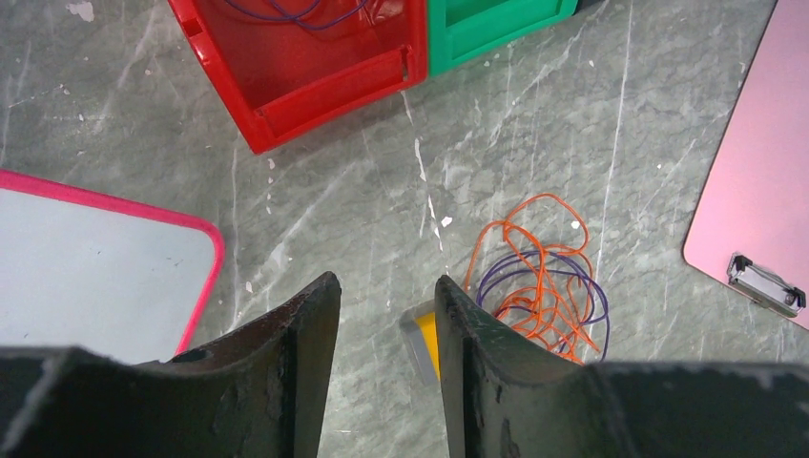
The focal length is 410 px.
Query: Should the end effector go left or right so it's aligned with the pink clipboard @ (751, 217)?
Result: Right
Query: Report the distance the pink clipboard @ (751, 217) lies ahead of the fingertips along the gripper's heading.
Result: Approximately 17.5 centimetres
